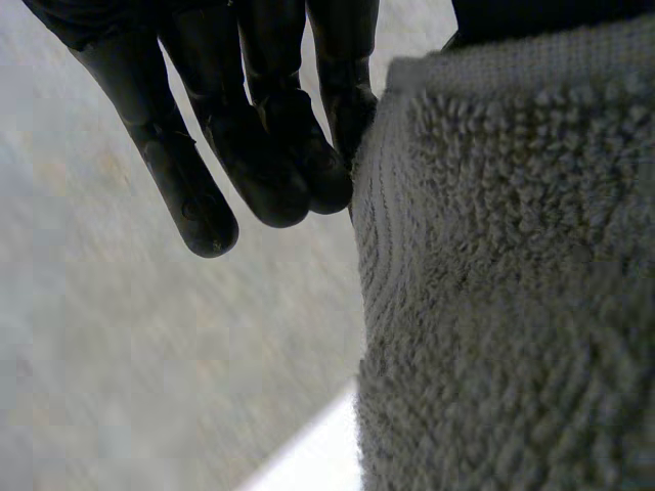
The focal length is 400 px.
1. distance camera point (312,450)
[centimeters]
47.7
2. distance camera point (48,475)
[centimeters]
43.6
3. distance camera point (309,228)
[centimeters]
54.2
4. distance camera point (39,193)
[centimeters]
44.4
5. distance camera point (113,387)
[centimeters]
45.9
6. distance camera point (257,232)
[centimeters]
51.8
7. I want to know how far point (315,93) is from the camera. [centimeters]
55.3
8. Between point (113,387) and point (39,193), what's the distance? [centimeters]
23.4
